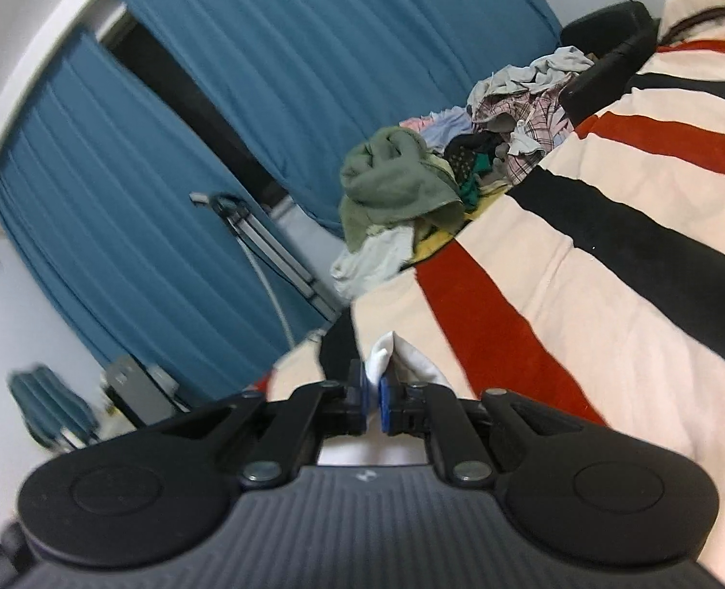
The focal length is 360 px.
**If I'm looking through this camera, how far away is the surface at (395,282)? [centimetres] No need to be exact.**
60

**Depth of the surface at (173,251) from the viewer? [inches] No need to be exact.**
61

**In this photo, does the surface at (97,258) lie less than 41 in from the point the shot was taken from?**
No

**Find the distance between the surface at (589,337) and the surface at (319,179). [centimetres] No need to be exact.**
140

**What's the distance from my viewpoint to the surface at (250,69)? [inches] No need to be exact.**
51

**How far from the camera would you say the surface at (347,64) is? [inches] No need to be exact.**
53

